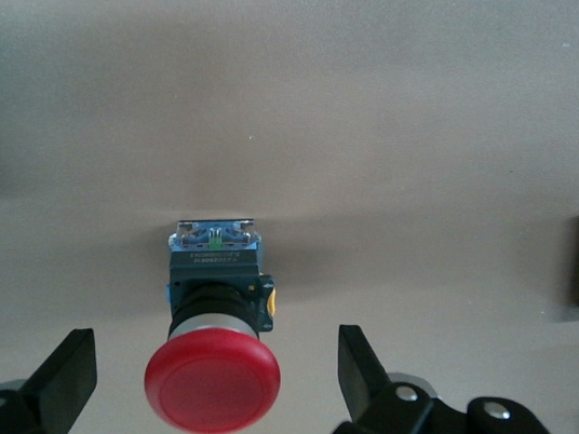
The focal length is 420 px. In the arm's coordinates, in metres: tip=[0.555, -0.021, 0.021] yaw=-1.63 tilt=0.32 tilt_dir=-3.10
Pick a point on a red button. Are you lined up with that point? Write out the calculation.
Red button: at (212, 385)
Going straight down, the gripper lands at: (219, 337)
Error right in the picture ~ -0.001 m
Error up in the picture ~ 0.016 m (measured parallel to the ground, though from here the point appears below the landing spot)
Picture right, in the arm's axes = (cos(yaw), sin(yaw)) = (cos(-1.63), sin(-1.63)) = (-0.059, -0.998)
Picture up, in the arm's axes = (-sin(yaw), cos(yaw)) = (0.998, -0.059)
Move = error right * picture right + error up * picture up = -0.001 * (-0.059, -0.998) + 0.016 * (0.998, -0.059) = (0.016, 0.000) m
New position = tip + move = (0.555, -0.021) + (0.016, 0.000) = (0.571, -0.021) m
Length of the move = sqrt(0.016**2 + 0.000**2) = 0.016 m
Lined up (within 0.02 m)? 0.016 < 0.02, so yes
